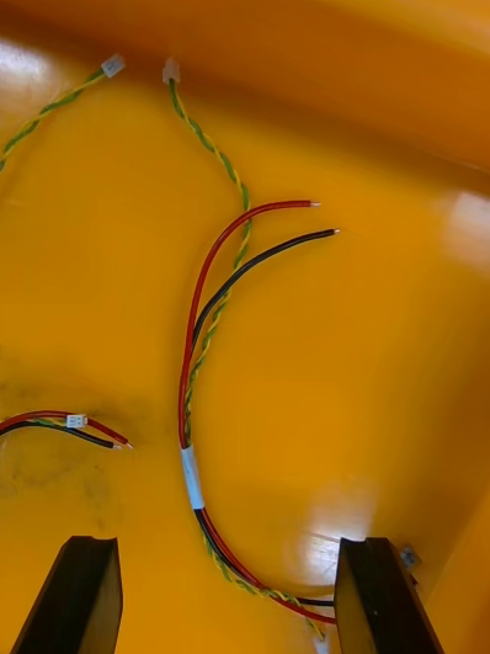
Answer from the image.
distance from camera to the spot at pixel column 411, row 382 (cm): 16.0
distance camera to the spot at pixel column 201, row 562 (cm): 17.9
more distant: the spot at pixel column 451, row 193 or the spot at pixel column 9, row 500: spot at pixel column 9, row 500
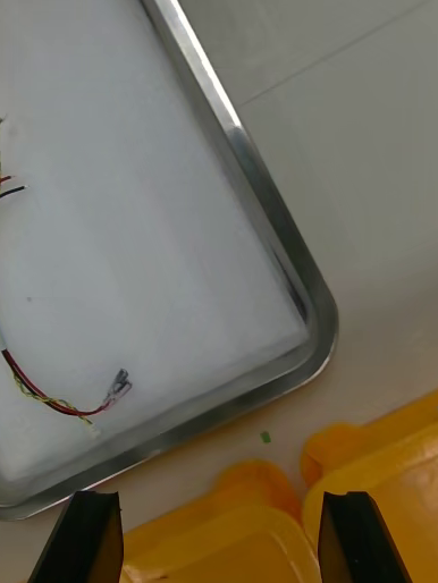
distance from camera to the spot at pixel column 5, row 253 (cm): 28.2
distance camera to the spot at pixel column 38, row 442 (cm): 29.2
